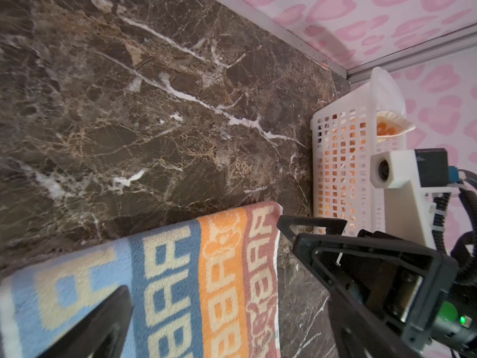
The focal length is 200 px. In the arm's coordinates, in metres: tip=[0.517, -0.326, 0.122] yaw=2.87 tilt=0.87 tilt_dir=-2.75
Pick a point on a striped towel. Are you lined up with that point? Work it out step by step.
Striped towel: at (196, 269)
Where the gripper would land, going straight down: (147, 253)
Error right in the picture ≈ 0.052 m
Error up in the picture ≈ -0.027 m
Picture right, in the arm's axes = (cos(yaw), sin(yaw)) = (cos(2.87), sin(2.87)) = (-0.963, 0.268)
Picture up, in the arm's axes = (-sin(yaw), cos(yaw)) = (-0.268, -0.963)
Move = error right × picture right + error up × picture up = 0.052 × (-0.963, 0.268) + (-0.027) × (-0.268, -0.963) = (-0.043, 0.040) m
New position = tip + move = (0.517, -0.326) + (-0.043, 0.040) = (0.474, -0.286) m
Length of the move = √((-0.043)² + 0.040²) = 0.059 m
Lined up (within 0.02 m)? 0.059 ≥ 0.02, so no
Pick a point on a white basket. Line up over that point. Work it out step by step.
White basket: at (343, 125)
Where the gripper would land, going straight down: (147, 253)
Error right in the picture ≈ 0.280 m
Error up in the picture ≈ 0.136 m
Picture right, in the arm's axes = (cos(yaw), sin(yaw)) = (cos(2.87), sin(2.87)) = (-0.963, 0.268)
Picture up, in the arm's axes = (-sin(yaw), cos(yaw)) = (-0.268, -0.963)
Move = error right × picture right + error up × picture up = 0.280 × (-0.963, 0.268) + 0.136 × (-0.268, -0.963) = (-0.306, -0.056) m
New position = tip + move = (0.517, -0.326) + (-0.306, -0.056) = (0.211, -0.382) m
Length of the move = √((-0.306)² + (-0.056)²) = 0.311 m
Already lined up (within 0.02 m)? 0.311 ≥ 0.02, so no
